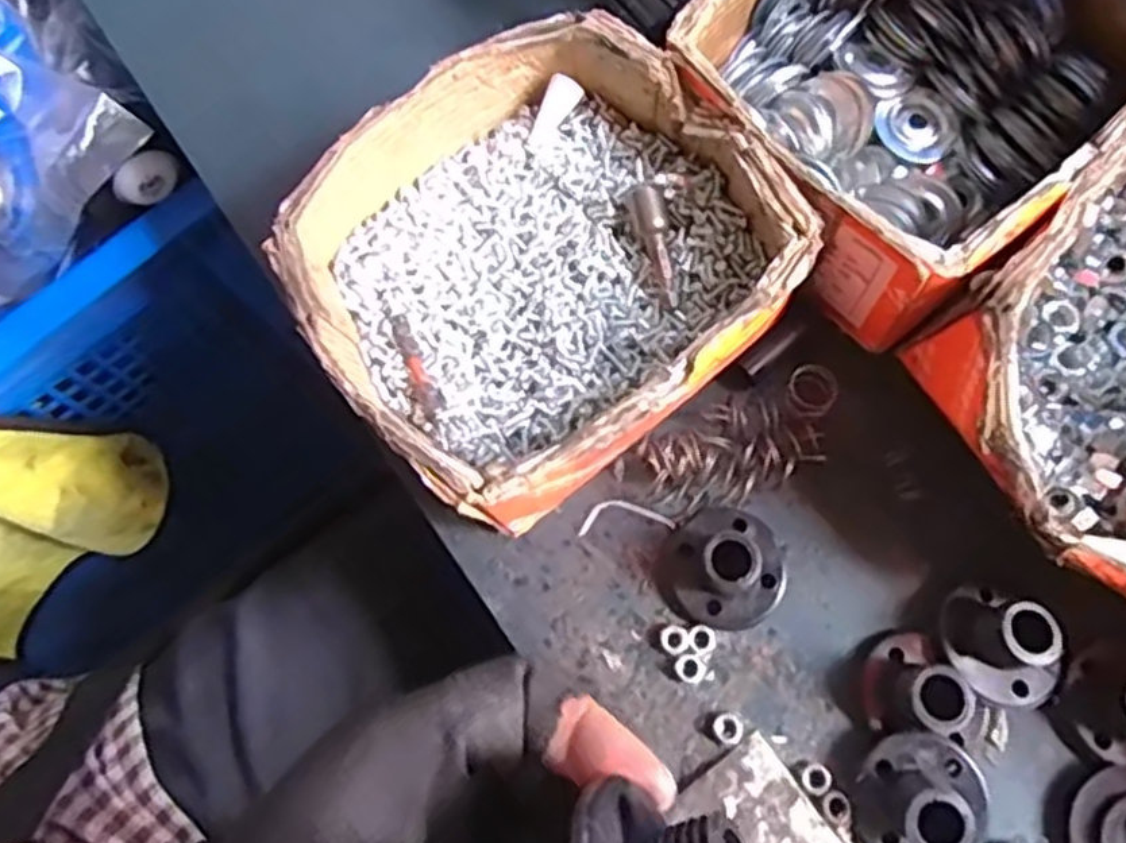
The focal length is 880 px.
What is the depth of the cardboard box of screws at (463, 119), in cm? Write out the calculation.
Endpoints: (376, 434), (741, 128)
Actual size ≈ 18.4 cm
Size in pixels = √((741 − 376)² + (434 − 128)²) = 476 px
Depth = focal length × actual size ÷ size in pixels = 880 × 18.4 ÷ 476 = 34.0 cm
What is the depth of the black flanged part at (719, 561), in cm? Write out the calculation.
Endpoints: (653, 571), (786, 571)
Actual size ≈ 4.8 cm
Size in pixels = 786 − 653 = 133 px
Depth = focal length × actual size ÷ size in pixels = 880 × 4.8 ÷ 133 = 31.8 cm
